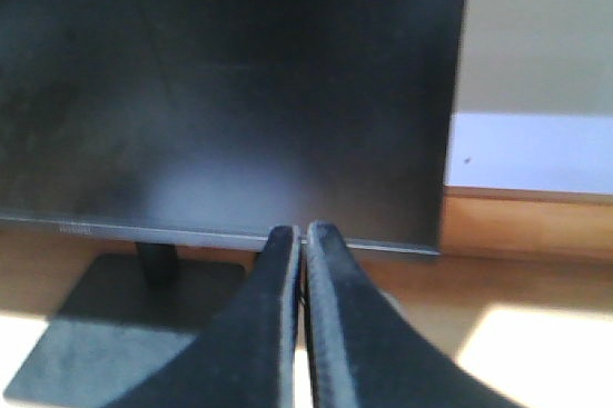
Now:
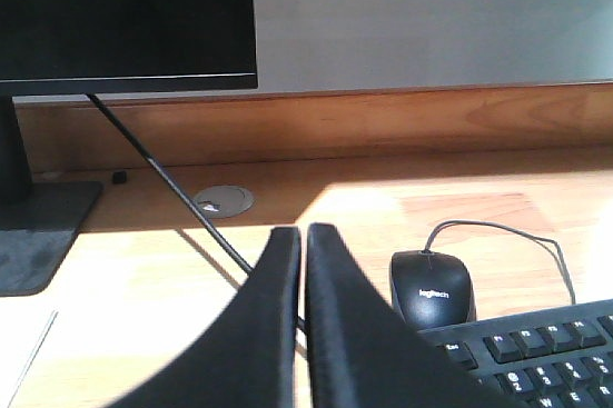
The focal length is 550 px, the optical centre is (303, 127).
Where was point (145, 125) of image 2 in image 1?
hidden
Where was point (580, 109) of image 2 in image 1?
out of view
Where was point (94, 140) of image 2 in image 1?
hidden
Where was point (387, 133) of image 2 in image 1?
[564, 242]
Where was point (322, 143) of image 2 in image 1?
[482, 243]
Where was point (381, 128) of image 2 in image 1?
[557, 236]
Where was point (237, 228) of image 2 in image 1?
hidden
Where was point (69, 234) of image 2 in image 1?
hidden
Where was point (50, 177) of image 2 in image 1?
[194, 247]
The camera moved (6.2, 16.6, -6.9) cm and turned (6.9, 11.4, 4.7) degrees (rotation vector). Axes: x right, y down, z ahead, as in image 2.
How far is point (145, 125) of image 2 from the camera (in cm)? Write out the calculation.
In image 1: hidden, so can't triangulate
Estimated depth ≈ 64.8 cm
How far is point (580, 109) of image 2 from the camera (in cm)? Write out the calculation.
In image 1: out of view, so can't triangulate
Estimated depth ≈ 68.4 cm
